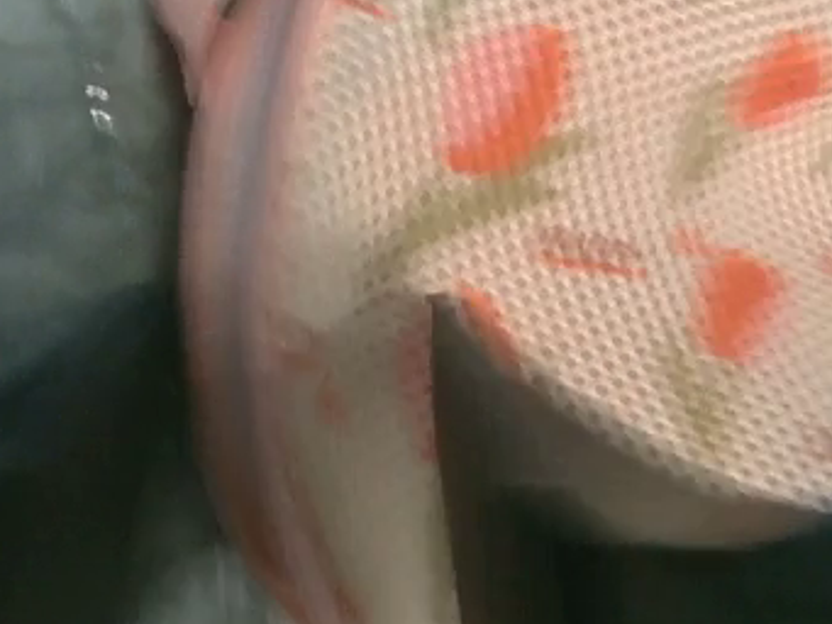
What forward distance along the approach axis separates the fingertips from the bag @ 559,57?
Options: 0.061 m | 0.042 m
0.042 m
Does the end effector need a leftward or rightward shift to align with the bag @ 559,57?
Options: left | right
right
